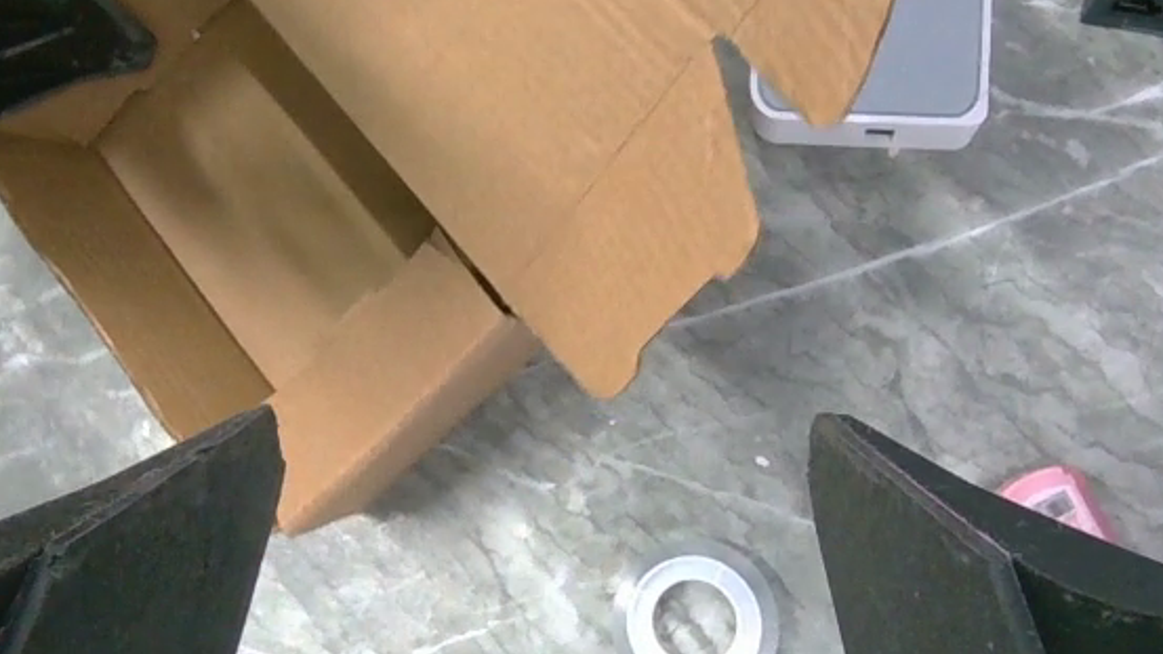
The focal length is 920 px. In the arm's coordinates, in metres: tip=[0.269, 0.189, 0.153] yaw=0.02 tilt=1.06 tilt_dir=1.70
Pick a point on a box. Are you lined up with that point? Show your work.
Box: pixel (472, 34)
Going straight down, the gripper lands at: (648, 463)
Gap right in the image ~ -0.035 m
Gap up in the image ~ 0.107 m
Image right, in the arm's axes = (cos(yaw), sin(yaw)) = (cos(0.02), sin(0.02)) = (1.000, 0.020)
Image up, in the arm's axes = (-sin(yaw), cos(yaw)) = (-0.020, 1.000)
Move = gap right * image right + gap up * image up = -0.035 * (1.000, 0.020) + 0.107 * (-0.020, 1.000) = (-0.037, 0.106) m
Target = tip + move = (0.269, 0.189) + (-0.037, 0.106) = (0.232, 0.295) m
Length of the move = sqrt((-0.037)**2 + 0.106**2) = 0.112 m
Lined up (within 0.02 m)? 0.112 >= 0.02, so no
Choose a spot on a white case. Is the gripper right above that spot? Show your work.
White case: pixel (915, 19)
Going straight down, the gripper lands at: (648, 463)
Gap right in the image ~ 0.085 m
Gap up in the image ~ 0.130 m
Image right, in the arm's axes = (cos(yaw), sin(yaw)) = (cos(0.02), sin(0.02)) = (1.000, 0.020)
Image up, in the arm's axes = (-sin(yaw), cos(yaw)) = (-0.020, 1.000)
Move = gap right * image right + gap up * image up = 0.085 * (1.000, 0.020) + 0.130 * (-0.020, 1.000) = (0.082, 0.132) m
Target = tip + move = (0.269, 0.189) + (0.082, 0.132) = (0.351, 0.321) m
Length of the move = sqrt(0.082**2 + 0.132**2) = 0.155 m
Lined up (within 0.02 m)? 0.155 >= 0.02, so no
